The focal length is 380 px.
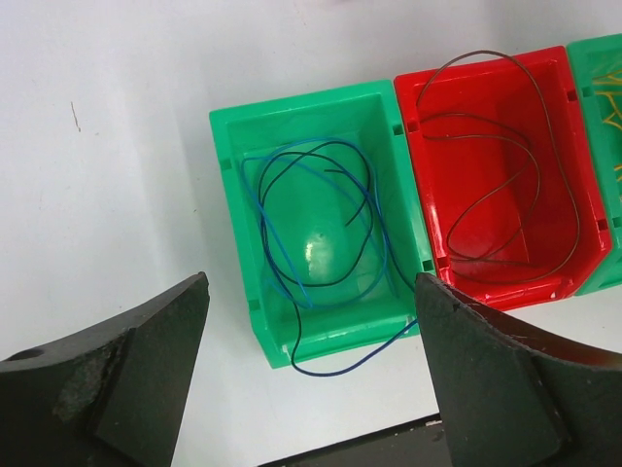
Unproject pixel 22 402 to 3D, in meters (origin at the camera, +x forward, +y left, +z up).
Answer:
(0.055, 0.043, -0.025)

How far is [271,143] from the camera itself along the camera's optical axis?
0.943ft

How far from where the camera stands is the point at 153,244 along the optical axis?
0.31 meters

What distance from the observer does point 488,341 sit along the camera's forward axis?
0.282 feet

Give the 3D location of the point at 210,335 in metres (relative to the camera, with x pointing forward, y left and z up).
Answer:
(0.306, 0.084, -0.083)

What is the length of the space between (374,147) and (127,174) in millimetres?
200

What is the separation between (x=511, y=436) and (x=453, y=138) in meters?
0.28

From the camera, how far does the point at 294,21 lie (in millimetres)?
318

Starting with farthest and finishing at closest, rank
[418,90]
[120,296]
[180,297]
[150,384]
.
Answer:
[120,296] > [418,90] > [180,297] > [150,384]

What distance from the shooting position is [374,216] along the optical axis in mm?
312

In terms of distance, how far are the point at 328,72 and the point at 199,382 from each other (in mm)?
280

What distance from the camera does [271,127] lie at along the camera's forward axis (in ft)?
0.84

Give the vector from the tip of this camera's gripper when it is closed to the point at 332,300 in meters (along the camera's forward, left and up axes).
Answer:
(0.160, -0.018, -0.037)

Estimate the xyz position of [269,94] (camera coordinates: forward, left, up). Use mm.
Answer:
(315, 37, 116)

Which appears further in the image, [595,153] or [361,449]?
[361,449]

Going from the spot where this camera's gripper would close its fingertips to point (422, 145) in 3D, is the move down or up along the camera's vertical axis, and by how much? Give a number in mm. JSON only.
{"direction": "up", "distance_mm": 74}

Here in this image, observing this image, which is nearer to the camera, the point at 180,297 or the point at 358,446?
the point at 180,297

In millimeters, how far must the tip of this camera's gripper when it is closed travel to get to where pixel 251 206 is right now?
132

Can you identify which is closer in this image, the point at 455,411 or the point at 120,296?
the point at 455,411

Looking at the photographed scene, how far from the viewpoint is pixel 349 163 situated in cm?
31.2

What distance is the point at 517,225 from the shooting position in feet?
1.05

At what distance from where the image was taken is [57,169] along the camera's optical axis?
304 mm

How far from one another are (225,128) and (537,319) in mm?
298

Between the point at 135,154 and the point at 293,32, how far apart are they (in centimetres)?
16.8

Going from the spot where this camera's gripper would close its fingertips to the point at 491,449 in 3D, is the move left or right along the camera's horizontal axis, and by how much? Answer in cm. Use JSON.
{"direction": "right", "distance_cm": 4.3}

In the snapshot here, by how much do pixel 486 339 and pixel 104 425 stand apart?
85 mm

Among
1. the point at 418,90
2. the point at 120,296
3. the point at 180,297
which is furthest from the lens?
the point at 120,296
